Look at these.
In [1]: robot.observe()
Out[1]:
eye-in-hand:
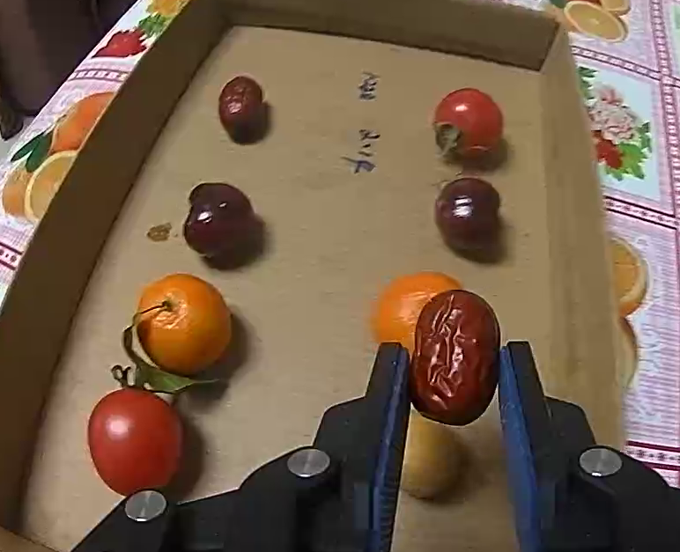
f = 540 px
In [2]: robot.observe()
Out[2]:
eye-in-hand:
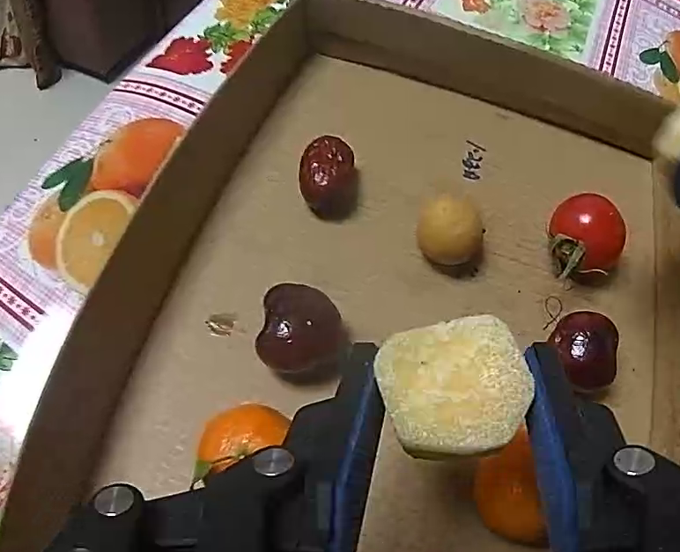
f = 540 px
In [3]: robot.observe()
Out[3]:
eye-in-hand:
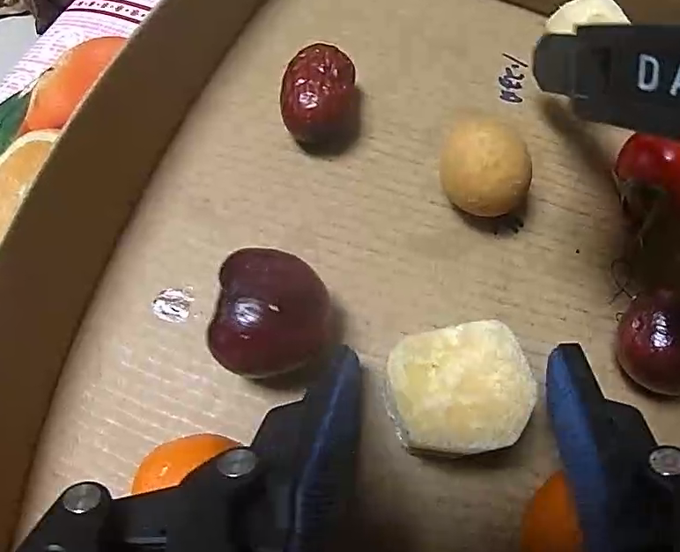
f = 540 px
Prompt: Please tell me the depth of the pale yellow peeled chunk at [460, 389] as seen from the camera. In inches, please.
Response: The pale yellow peeled chunk at [460, 389] has a depth from the camera of 4.1 inches.

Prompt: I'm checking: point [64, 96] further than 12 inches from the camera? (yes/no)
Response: No.

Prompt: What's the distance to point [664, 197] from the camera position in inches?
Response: The estimated depth of point [664, 197] from the camera is 5.1 inches.

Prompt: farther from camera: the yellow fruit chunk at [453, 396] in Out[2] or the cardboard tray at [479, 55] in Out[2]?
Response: Of the yellow fruit chunk at [453, 396] in Out[2] and the cardboard tray at [479, 55] in Out[2], the camera is farther from the cardboard tray.

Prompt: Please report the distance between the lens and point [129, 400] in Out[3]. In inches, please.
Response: Point [129, 400] in Out[3] lies at roughly 5.2 inches from the camera.

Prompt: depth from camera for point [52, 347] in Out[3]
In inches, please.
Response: In camera coordinates, point [52, 347] in Out[3] has a depth of 5.1 inches.

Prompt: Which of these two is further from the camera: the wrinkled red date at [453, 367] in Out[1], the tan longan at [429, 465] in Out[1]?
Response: Of the wrinkled red date at [453, 367] in Out[1] and the tan longan at [429, 465] in Out[1], the more remote from the camera is the tan longan.

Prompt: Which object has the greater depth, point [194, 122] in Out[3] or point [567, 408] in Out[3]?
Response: Depth comparison of point [194, 122] in Out[3] and point [567, 408] in Out[3]: the farther is point [194, 122] in Out[3].

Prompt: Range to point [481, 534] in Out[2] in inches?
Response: The distance between the lens and point [481, 534] in Out[2] is 6.3 inches.

